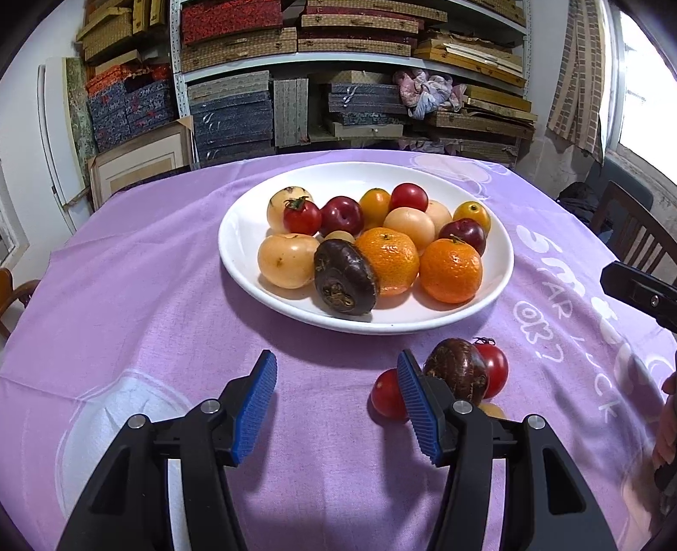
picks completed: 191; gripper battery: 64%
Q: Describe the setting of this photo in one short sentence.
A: It is an indoor room with a cloth-covered table in front of shelves stacked with boxes and cases.
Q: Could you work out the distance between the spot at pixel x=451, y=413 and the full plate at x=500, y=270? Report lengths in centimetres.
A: 14.3cm
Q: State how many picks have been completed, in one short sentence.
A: 191 picks have been completed.
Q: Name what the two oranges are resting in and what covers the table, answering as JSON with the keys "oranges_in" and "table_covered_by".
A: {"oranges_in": "white dish", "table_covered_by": "purple cloth"}
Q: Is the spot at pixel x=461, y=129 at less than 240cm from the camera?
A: Yes
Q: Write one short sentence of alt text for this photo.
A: A gripper with blue pads reaches toward a white dish of mixed fruit and vegetables, with a few more pieces lying in front of it.
